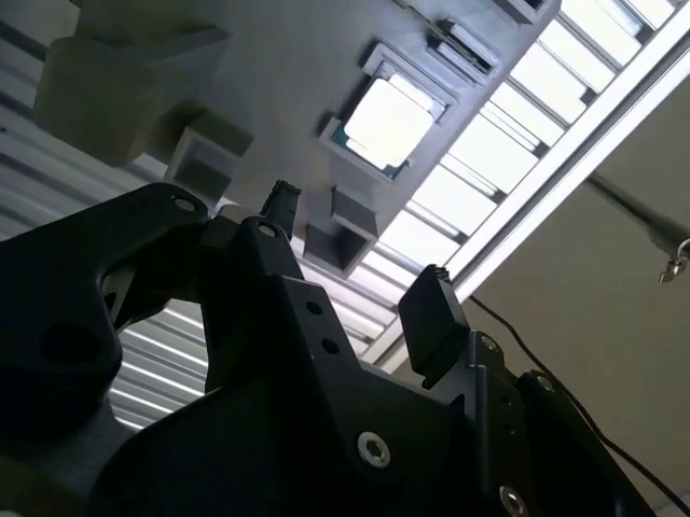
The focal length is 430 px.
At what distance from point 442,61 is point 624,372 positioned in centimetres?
167.4

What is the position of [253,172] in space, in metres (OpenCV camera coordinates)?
(-0.059, -0.055, 0.279)

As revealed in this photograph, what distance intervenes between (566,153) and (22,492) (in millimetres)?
312

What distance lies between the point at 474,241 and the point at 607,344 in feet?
4.66

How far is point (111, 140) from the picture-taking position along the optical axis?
128 millimetres

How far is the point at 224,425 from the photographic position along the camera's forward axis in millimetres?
65

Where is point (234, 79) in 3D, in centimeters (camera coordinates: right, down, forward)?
(-6.4, -10.4, 24.8)

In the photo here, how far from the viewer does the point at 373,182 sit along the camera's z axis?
11.09 inches

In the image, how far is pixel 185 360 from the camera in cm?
37.6

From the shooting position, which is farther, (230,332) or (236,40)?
(236,40)

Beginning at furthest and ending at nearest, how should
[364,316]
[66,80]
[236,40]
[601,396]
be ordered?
[601,396], [364,316], [236,40], [66,80]

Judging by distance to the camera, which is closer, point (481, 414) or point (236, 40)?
point (481, 414)

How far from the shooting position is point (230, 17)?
0.23m

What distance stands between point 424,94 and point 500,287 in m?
1.19

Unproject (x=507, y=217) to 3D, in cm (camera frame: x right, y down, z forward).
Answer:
(11.7, -2.9, 30.5)

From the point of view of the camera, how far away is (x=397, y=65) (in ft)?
0.79

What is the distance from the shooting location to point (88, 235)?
0.259ft

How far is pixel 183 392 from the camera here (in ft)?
1.30

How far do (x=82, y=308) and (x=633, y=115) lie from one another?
0.32 m

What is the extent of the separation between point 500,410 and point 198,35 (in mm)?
217

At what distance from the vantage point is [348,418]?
6.4 cm

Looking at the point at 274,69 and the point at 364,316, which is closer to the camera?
the point at 274,69

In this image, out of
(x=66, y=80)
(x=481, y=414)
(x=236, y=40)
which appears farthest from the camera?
(x=236, y=40)
